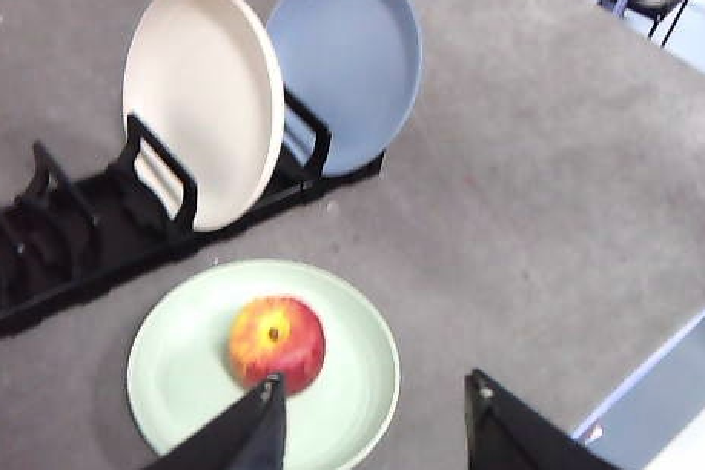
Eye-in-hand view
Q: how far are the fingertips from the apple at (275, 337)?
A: 14.6in away.
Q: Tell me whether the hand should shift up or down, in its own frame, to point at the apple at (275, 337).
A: The gripper should go down.
